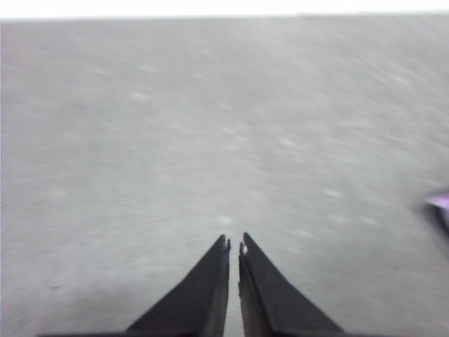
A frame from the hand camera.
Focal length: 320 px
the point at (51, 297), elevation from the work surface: 0.0 cm.
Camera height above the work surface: 26.4 cm.
